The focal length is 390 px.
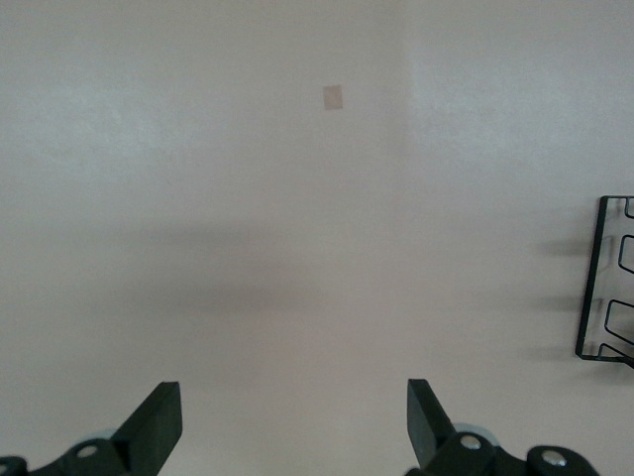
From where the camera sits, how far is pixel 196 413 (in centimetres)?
60.2

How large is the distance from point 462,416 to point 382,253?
10.95 inches

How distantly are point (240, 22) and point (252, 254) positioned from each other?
0.304 meters

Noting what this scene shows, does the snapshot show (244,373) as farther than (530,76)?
Yes

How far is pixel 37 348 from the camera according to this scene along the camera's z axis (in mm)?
600

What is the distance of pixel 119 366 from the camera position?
1.954ft

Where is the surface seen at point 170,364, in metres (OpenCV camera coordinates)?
(-0.230, 0.188, 0.589)

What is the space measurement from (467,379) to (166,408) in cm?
52.1

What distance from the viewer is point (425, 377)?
22.18 inches

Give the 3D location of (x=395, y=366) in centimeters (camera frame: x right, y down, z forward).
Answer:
(11.1, 18.2, 56.3)

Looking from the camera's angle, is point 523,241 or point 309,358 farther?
point 309,358

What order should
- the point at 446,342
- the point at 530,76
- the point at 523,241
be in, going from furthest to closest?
the point at 446,342 > the point at 523,241 > the point at 530,76

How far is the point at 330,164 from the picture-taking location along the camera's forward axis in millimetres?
514

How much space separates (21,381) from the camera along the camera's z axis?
613mm

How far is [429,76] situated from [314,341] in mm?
393

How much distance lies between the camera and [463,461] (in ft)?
0.315

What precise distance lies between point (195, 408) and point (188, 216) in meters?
0.303

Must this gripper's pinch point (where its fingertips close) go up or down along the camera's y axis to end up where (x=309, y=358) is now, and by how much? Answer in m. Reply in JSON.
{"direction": "down", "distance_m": 0.110}

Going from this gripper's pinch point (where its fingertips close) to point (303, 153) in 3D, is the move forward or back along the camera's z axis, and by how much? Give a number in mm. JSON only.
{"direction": "forward", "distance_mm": 349}

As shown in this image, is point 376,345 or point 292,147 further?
point 376,345

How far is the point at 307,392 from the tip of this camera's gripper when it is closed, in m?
0.449

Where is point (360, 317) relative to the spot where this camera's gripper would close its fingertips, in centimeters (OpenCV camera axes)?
(6.8, 4.6, 38.8)

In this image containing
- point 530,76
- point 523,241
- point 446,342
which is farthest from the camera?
point 446,342

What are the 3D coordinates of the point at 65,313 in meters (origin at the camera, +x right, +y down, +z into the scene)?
(-0.391, 0.110, 0.584)

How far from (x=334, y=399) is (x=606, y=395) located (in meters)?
0.393

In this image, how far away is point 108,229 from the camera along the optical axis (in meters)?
0.553

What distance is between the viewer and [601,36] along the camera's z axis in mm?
462
